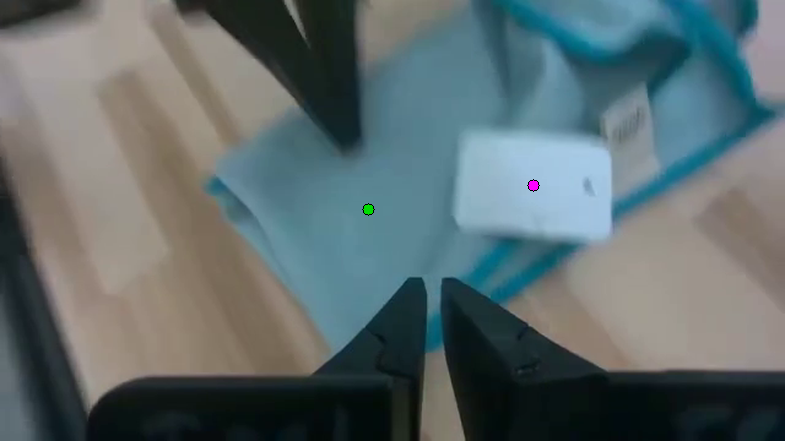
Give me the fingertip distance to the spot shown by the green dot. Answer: 6.6 centimetres
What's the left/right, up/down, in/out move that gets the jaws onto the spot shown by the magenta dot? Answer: Right: 3.6 centimetres; up: 2.0 centimetres; forward: 3.5 centimetres
